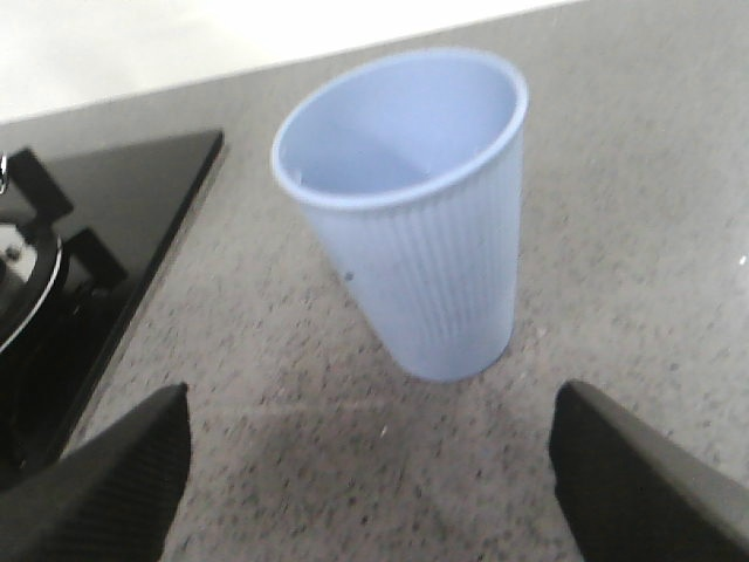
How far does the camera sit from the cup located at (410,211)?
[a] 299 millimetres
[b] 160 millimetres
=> b
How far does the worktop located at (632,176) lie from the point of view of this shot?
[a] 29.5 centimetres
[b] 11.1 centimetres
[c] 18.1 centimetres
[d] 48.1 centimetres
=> a
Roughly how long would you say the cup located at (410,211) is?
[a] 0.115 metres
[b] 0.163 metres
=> a
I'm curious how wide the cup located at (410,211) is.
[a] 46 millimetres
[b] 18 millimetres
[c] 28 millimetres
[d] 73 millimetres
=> d
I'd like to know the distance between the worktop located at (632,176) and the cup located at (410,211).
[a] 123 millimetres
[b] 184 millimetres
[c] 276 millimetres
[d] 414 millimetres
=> b
